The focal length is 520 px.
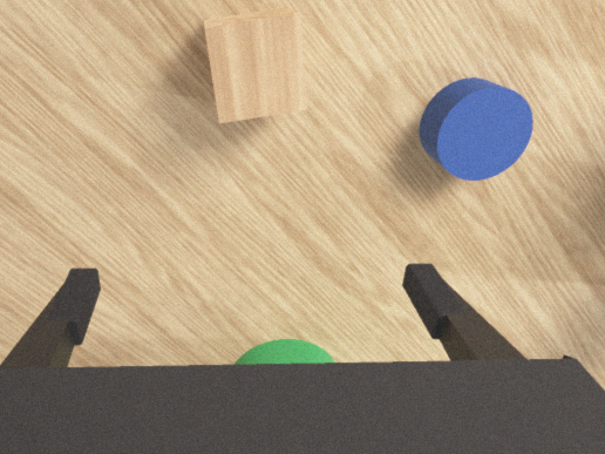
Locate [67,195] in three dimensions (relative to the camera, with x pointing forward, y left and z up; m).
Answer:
(0.234, 0.112, 0.015)

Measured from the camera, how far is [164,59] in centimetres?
21.6

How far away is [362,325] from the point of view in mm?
298

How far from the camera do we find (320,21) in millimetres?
222

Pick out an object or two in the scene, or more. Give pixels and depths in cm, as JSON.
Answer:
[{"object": "cube", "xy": [257, 63], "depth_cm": 19.1}, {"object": "cap", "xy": [476, 128], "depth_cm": 23.3}]

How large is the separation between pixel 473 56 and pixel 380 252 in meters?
0.101

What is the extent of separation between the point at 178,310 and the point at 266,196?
80mm

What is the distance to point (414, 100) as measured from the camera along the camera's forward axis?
245 mm

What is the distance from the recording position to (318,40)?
0.225 meters

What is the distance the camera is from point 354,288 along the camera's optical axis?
0.937 ft

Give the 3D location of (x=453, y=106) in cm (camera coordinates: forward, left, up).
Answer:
(22.8, -6.2, 5.0)

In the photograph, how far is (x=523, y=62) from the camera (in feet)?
0.808

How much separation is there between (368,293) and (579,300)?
0.122m

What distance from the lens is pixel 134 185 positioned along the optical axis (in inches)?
9.37
